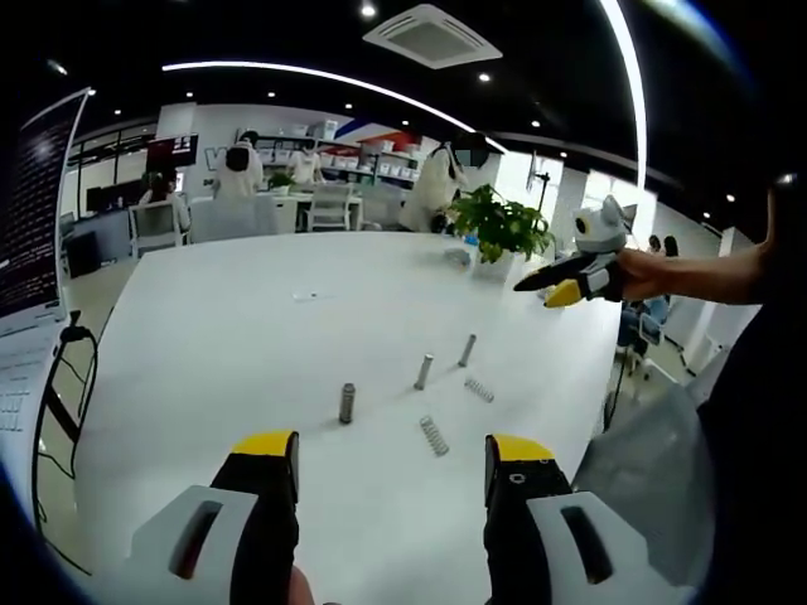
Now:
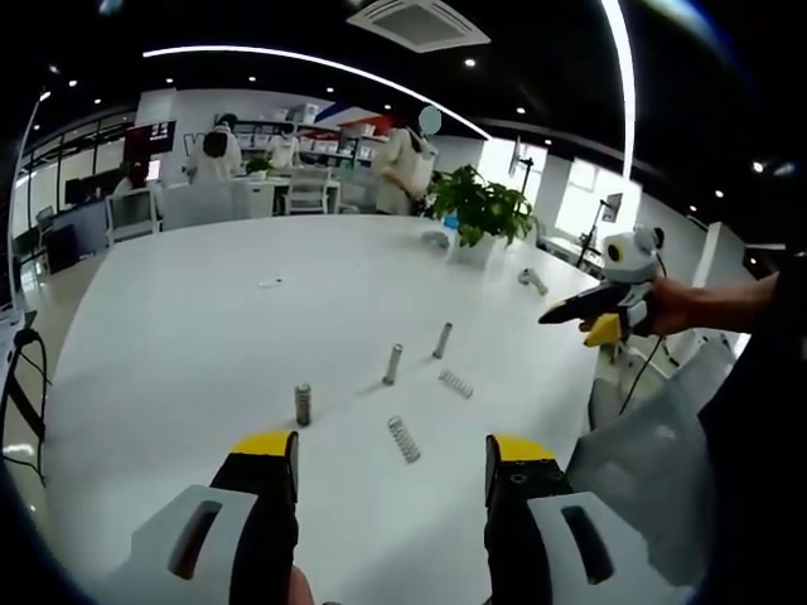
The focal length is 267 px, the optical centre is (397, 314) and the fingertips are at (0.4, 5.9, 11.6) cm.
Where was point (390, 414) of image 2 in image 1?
[421, 414]
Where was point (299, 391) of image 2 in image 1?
[345, 391]
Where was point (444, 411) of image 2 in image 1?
[469, 414]
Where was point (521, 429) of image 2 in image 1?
[534, 432]
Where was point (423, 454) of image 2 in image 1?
[451, 451]
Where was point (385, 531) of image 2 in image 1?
[410, 532]
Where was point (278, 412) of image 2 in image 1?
[318, 411]
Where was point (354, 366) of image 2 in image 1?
[386, 372]
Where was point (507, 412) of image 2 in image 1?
[525, 417]
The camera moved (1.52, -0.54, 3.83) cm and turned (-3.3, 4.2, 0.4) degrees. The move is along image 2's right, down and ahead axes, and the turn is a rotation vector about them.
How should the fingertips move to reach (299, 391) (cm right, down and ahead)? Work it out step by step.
In image 1: (345, 391)
Lens distortion: too large to triangulate
Depth by eye ≈ 22.5 cm
Right of the camera ≈ -8.9 cm
Down from the camera ≈ 7.1 cm
From the fingertips = (right, down, depth) - fingertips = (-8.9, 7.1, 22.5) - (0.4, 5.9, 11.6) = (-9.3, 1.2, 10.9) cm
Is that point where the fingertips would close? no
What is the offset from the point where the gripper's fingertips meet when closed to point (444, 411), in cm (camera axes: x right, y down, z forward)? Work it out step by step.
In image 1: (469, 414)
Lens distortion: too large to triangulate
Depth by eye ≈ 31.0 cm
Right of the camera ≈ 5.8 cm
Down from the camera ≈ 12.0 cm
From the fingertips = (right, down, depth) - fingertips = (5.8, 12.0, 31.0) - (0.4, 5.9, 11.6) = (5.4, 6.1, 19.4) cm
Is that point where the fingertips would close? no
